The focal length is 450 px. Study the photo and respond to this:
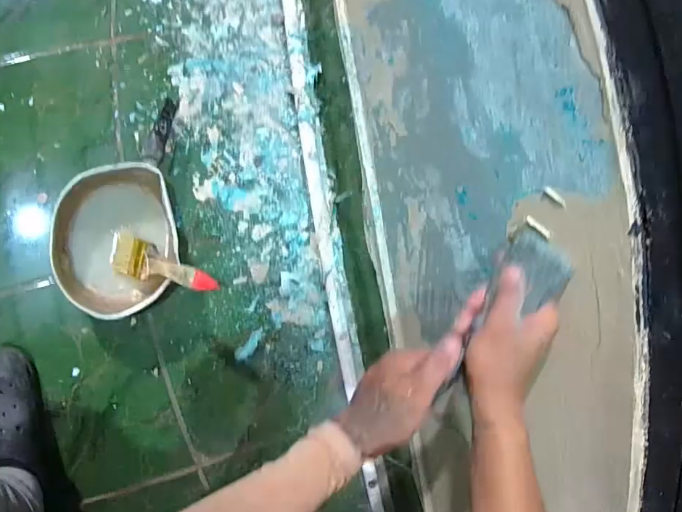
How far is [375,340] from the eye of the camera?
0.685 metres

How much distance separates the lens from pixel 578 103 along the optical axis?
0.300 m

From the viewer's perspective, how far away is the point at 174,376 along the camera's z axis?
0.572 metres

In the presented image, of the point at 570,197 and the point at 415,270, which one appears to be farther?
the point at 415,270

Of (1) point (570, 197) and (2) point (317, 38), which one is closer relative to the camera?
(1) point (570, 197)

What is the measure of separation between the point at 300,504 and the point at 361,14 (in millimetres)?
557

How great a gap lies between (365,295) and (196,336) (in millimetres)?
258

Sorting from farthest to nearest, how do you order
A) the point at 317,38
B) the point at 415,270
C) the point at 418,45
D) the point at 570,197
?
the point at 317,38, the point at 415,270, the point at 418,45, the point at 570,197

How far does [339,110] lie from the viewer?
62.6cm

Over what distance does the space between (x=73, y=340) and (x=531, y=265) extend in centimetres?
55.8

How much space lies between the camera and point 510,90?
0.356 meters

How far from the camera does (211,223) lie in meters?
0.602

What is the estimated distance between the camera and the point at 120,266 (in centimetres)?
51.7

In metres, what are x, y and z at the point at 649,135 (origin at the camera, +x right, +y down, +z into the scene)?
(0.226, -0.093, 0.266)

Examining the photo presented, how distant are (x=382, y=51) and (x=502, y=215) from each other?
262 millimetres

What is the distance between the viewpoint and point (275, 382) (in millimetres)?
643

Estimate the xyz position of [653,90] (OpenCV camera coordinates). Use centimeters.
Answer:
(22.5, -12.6, 25.4)

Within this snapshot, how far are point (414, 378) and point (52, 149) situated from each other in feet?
1.729

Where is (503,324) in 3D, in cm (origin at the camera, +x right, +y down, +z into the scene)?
(12.8, 5.4, 33.6)

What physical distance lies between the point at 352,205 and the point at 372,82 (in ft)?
0.600

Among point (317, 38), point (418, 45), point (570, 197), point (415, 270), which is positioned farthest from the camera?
point (317, 38)

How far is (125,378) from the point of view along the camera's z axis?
1.781 feet
